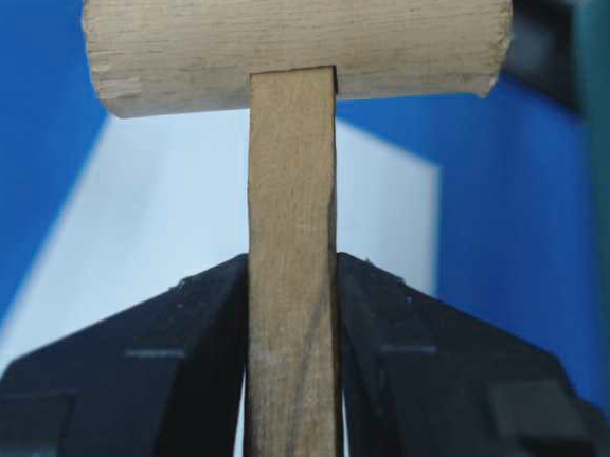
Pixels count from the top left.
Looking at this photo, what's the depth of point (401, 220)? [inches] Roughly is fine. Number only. 17
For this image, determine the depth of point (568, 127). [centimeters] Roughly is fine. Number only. 58
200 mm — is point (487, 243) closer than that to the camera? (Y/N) N
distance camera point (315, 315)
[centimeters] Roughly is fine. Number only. 13
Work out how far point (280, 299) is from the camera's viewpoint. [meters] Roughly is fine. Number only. 0.14
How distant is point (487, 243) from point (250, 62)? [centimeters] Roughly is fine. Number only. 34
